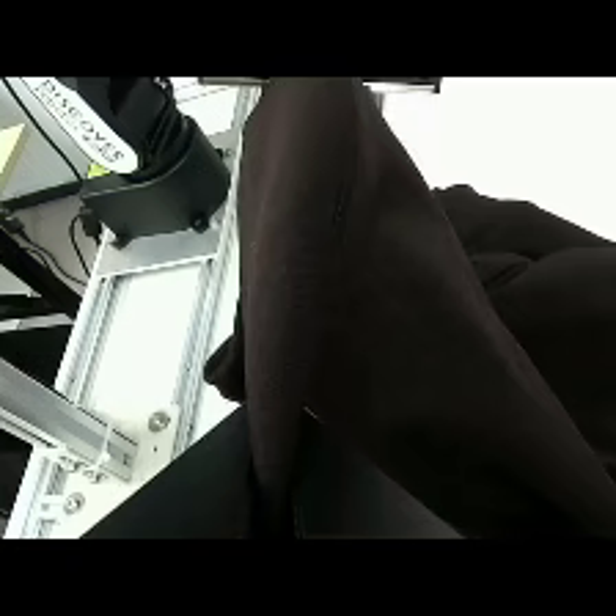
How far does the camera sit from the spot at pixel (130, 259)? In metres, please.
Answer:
0.702 m
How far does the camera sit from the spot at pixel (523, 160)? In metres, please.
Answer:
0.555 m
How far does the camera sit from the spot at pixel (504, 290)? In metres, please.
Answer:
0.415 m
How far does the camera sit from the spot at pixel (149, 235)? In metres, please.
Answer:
0.703 m
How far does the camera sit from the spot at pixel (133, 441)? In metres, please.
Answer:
0.554 m
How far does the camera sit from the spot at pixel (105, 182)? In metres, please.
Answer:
0.644 m
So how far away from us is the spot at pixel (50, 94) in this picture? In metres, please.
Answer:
0.553 m
